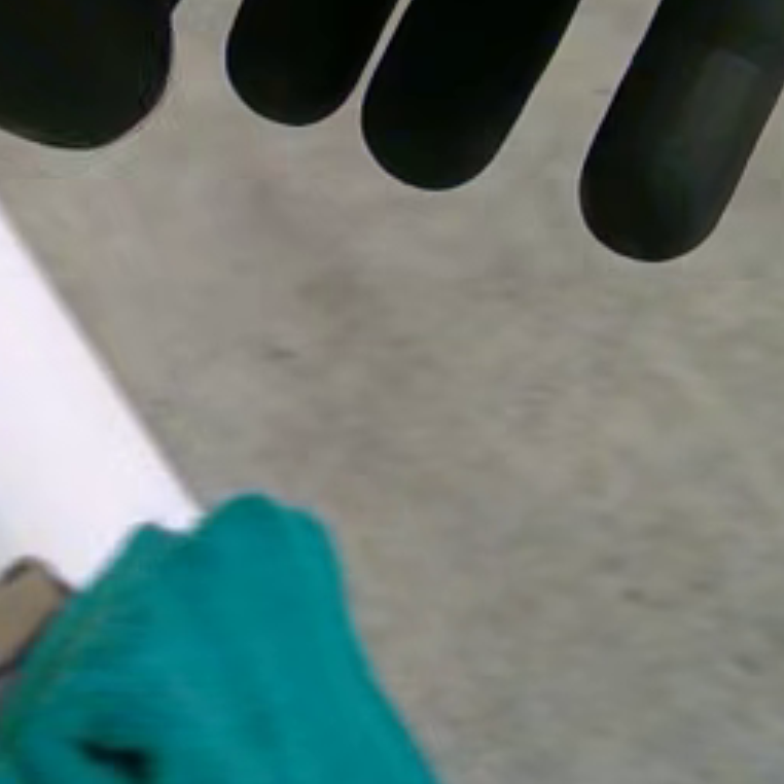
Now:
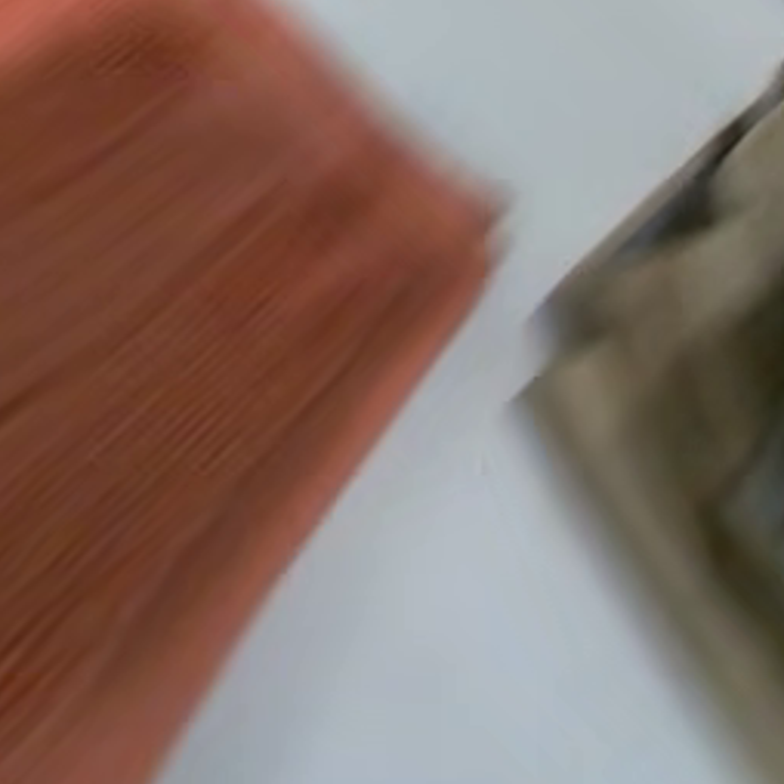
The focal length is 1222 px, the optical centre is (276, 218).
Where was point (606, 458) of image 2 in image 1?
out of view
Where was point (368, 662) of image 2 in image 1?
out of view
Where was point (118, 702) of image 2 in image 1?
out of view
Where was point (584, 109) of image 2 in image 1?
out of view
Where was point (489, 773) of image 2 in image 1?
out of view
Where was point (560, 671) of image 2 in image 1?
out of view
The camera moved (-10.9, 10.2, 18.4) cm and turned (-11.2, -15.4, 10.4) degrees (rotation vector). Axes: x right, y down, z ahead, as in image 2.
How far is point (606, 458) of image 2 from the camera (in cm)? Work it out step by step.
Same point in image 1: out of view, so can't triangulate
Depth ≈ 24.6 cm
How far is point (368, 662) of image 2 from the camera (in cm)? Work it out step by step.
Same point in image 1: out of view, so can't triangulate
Depth ≈ 20.1 cm
